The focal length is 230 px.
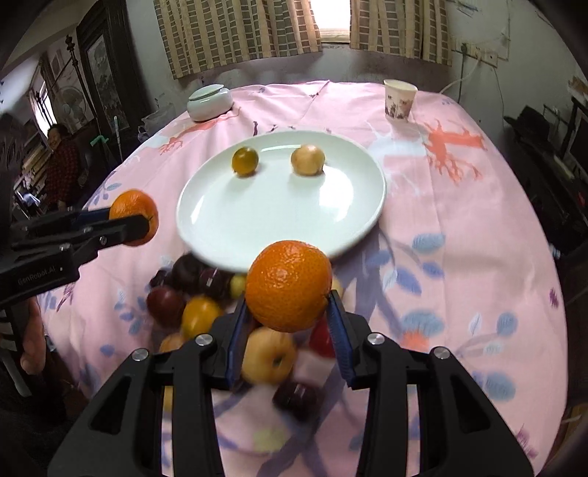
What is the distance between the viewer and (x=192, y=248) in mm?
210

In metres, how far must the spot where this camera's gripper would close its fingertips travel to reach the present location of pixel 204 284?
0.090

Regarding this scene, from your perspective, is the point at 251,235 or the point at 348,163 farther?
the point at 348,163

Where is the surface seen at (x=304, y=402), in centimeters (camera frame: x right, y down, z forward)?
(1.0, 11.2, 12.5)

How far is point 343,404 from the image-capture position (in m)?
0.135

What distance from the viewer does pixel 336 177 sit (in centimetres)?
28.5

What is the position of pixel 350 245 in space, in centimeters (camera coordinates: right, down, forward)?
(5.0, 0.5, 18.8)

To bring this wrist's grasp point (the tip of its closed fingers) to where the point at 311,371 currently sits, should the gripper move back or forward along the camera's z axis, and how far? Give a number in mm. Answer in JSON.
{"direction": "forward", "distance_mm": 28}

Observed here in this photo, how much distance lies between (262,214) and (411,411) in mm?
252

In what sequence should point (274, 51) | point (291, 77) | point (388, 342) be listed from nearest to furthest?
point (388, 342) → point (274, 51) → point (291, 77)

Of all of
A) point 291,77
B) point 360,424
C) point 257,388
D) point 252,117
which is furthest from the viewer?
point 291,77

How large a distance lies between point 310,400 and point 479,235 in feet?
0.809

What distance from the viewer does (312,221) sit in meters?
0.246

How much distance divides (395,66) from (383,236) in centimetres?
107.3

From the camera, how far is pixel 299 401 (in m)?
0.126

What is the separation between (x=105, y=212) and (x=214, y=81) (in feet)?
4.501

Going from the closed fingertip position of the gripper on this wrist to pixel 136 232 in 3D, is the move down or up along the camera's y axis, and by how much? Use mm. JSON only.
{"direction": "up", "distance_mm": 42}

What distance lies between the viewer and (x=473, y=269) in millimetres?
176

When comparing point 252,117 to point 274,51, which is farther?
point 274,51

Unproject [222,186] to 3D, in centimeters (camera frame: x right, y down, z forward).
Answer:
(-9.9, -7.7, 30.9)

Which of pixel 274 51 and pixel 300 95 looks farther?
pixel 274 51

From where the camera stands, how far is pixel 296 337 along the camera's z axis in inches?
7.00

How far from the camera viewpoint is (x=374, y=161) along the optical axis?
255mm

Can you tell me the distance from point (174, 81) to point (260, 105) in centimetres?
117.1

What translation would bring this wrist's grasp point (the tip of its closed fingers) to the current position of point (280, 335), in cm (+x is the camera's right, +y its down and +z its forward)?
(-0.9, 3.1, 2.0)

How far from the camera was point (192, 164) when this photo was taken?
38.4cm

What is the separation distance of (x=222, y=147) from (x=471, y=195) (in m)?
0.429
